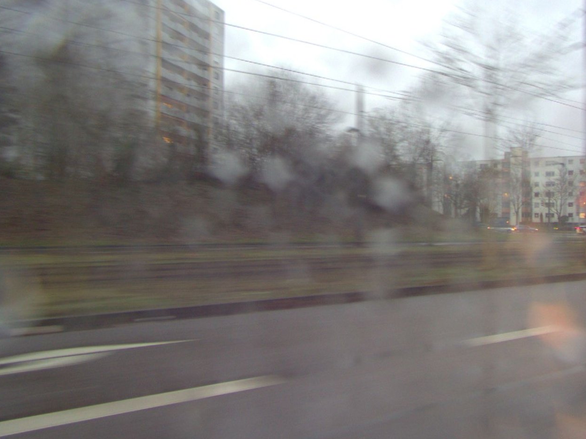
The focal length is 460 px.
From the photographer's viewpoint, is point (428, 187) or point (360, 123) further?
point (428, 187)

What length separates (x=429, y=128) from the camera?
2742 cm

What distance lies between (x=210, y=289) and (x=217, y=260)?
514 cm

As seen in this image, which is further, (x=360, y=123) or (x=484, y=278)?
(x=360, y=123)

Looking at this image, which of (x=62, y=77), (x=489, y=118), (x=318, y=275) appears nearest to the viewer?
(x=62, y=77)

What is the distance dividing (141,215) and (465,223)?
3573 centimetres

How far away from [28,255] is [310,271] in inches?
375

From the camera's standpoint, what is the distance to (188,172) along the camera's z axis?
40530 millimetres

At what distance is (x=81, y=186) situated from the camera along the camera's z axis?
105 feet

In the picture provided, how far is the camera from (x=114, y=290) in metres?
7.46

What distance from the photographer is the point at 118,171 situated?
35207mm

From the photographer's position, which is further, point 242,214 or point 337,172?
point 337,172

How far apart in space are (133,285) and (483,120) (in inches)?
382

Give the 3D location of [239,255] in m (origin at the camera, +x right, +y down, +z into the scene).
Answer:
(-1.63, 1.07, 14.14)

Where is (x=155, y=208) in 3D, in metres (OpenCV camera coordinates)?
(-9.71, -0.76, 32.55)

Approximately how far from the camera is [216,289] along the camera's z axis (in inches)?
295

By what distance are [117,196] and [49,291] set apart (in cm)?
2678

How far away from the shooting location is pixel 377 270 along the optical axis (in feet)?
35.6

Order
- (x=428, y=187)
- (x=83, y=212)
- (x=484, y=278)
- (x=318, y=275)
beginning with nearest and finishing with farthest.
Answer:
(x=318, y=275)
(x=484, y=278)
(x=428, y=187)
(x=83, y=212)

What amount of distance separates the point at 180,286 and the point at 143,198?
2694 centimetres

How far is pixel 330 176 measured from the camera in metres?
49.6

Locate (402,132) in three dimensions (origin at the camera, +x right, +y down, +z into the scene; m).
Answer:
(6.63, -5.11, 27.95)

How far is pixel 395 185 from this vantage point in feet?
170
